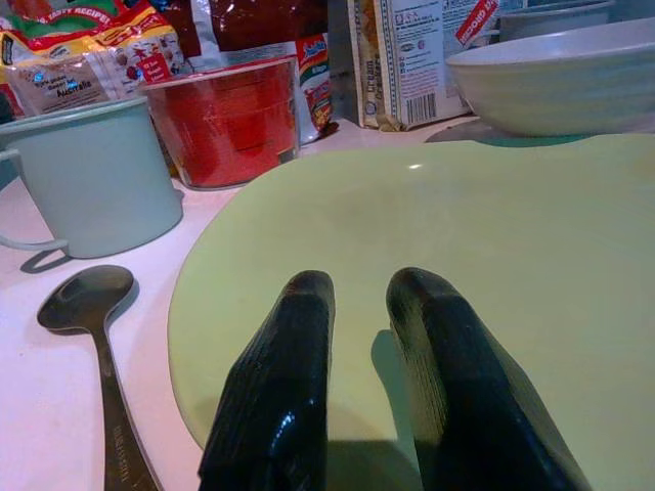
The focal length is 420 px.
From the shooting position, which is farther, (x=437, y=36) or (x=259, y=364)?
(x=437, y=36)

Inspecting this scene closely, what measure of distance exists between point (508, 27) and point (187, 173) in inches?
12.05

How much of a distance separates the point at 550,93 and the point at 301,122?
0.256 metres

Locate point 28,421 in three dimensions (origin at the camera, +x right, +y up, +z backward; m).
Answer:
(-0.101, -0.059, -0.137)

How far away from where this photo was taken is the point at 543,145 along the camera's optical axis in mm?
235

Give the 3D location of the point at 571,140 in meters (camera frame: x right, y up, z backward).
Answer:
(0.136, 0.059, -0.231)

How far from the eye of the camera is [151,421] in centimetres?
12.8

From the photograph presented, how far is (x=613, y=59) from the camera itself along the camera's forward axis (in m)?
0.189

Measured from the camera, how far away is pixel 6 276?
0.249m

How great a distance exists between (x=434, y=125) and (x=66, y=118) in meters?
0.314

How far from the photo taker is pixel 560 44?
32.5cm

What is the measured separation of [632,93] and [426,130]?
20.5cm

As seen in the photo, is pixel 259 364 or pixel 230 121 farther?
pixel 230 121

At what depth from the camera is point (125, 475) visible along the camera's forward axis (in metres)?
0.109

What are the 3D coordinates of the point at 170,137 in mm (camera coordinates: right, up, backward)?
(-130, 87, -332)

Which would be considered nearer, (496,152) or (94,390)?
(94,390)

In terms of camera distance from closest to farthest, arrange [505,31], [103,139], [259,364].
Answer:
1. [259,364]
2. [103,139]
3. [505,31]

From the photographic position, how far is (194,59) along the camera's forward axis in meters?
0.413

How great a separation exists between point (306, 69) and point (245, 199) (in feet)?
0.744

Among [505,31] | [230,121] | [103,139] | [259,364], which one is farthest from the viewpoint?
[505,31]

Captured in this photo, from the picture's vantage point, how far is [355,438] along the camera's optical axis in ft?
0.328

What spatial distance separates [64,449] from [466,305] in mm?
126

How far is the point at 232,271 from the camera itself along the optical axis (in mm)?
179
